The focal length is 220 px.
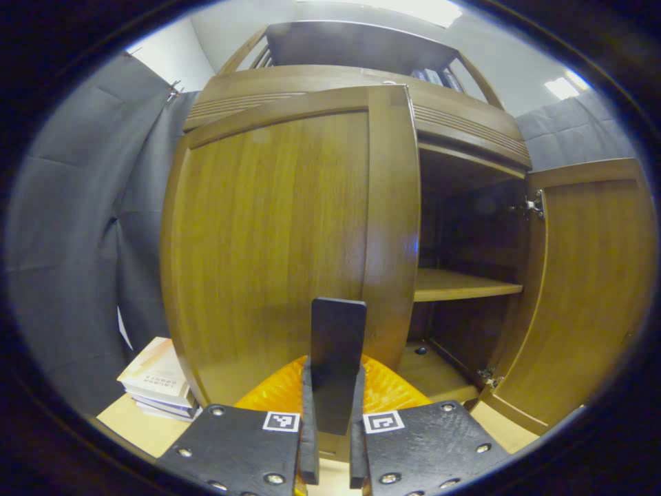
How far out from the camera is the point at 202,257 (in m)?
0.203

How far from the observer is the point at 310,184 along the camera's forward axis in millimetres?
168

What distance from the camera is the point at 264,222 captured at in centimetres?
18.0

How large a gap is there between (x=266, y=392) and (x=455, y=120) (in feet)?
1.373

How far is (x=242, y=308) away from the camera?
18.7 centimetres

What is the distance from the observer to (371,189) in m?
0.155

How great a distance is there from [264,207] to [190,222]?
0.104 m

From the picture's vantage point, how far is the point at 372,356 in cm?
14.6

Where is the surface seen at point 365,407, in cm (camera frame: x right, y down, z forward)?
(1.6, 8.0, 7.2)

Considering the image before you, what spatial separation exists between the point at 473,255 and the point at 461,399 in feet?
1.241

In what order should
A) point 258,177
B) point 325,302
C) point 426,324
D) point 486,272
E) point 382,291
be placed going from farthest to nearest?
point 426,324
point 486,272
point 258,177
point 382,291
point 325,302

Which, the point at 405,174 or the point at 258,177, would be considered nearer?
the point at 405,174

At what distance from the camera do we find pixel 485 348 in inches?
13.38

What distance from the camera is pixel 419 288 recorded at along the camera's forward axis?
30.1 centimetres

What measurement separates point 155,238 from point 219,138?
0.756m

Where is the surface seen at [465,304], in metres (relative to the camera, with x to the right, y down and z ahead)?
(0.338, 0.160, 0.460)

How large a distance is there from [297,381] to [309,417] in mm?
32

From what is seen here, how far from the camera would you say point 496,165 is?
26.2cm

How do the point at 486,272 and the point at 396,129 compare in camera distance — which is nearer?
the point at 396,129

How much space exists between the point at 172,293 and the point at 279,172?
20.6 cm

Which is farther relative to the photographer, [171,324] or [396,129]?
[171,324]

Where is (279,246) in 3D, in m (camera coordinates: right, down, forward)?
(-0.042, -0.002, 0.176)

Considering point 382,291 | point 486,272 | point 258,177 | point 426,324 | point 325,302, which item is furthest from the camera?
point 426,324
